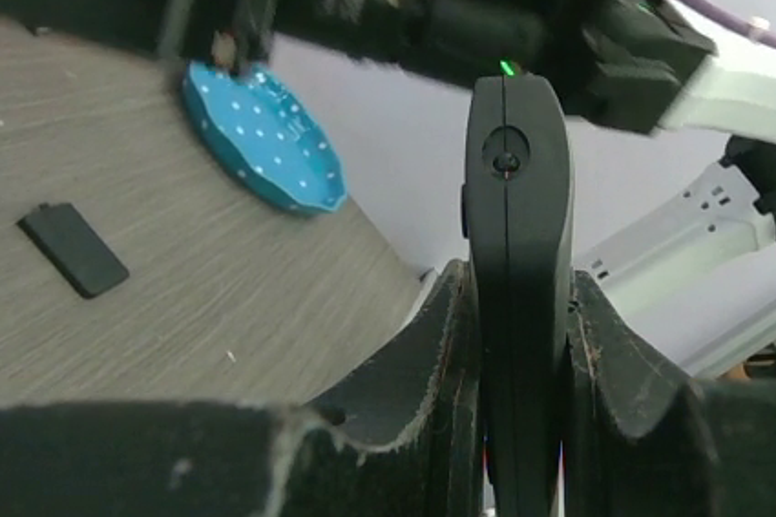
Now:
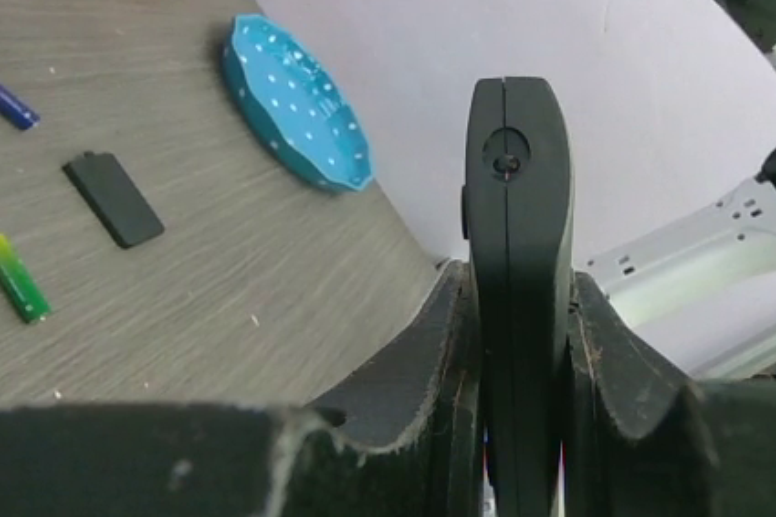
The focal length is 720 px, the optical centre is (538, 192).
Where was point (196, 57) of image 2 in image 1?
[154, 92]
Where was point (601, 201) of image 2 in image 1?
[580, 200]
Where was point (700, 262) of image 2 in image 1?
[674, 259]
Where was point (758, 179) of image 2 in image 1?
[723, 164]
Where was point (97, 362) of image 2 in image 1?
hidden
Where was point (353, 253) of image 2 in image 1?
[331, 275]
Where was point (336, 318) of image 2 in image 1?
[317, 344]
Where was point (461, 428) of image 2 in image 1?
on the gripper
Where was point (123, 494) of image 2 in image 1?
on the gripper
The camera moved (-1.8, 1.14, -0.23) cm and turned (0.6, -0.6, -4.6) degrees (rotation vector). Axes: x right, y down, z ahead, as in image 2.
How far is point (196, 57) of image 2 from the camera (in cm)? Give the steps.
Same point in image 1: (154, 92)
Lens distortion: small
Without the rotation = (154, 92) rotated by (-0.6, 0.6, 4.6) degrees = (173, 70)
Disparity in x = 173 - 196 = -23 px
Pixels from centre = 173 - 538 = -365 px
Depth = (focal length * move right - pixels from centre * move ahead) / disparity = (720 * (-1.8) - (-365) * (-0.23)) / (-23) = (-1296 - 83.95) / (-23) = -1379.95 / (-23) = 60.0 cm
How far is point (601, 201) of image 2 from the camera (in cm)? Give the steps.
Same point in image 1: (580, 200)
Lens distortion: small
Without the rotation = (580, 200) rotated by (-0.6, 0.6, 4.6) degrees = (586, 211)
Disparity in x = 586 - 601 = -15 px
Pixels from centre = 586 - 538 = 48 px
Depth = (focal length * move right - pixels from centre * move ahead) / disparity = (720 * (-1.8) - 48 * (-0.23)) / (-15) = (-1296 - (-11.04)) / (-15) = -1284.96 / (-15) = 85.7 cm
